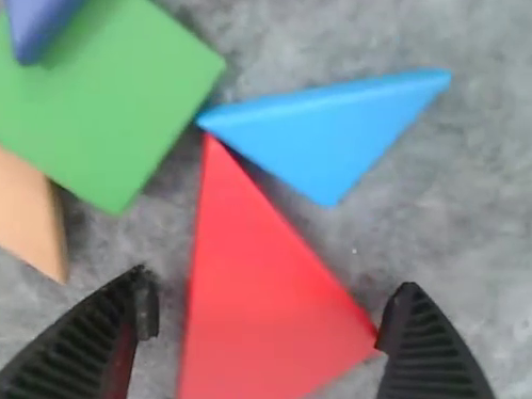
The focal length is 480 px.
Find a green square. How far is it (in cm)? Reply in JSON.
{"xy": [97, 113], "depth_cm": 8.3}
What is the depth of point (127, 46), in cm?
8.2
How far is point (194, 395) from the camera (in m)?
0.117
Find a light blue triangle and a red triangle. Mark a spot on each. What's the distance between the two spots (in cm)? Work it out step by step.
Light blue triangle: pixel (317, 138), depth ≈ 9.1 cm
Red triangle: pixel (274, 328), depth ≈ 10.9 cm
Offset in the image plane ≈ 4.1 cm
Depth offset = 10.9 − 9.1 = 1.8 cm
Straight-line distance = √(offset in the image plane² + depth offset²) = √(4.1² + 1.8²) = 4.5 cm
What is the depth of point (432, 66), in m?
0.093
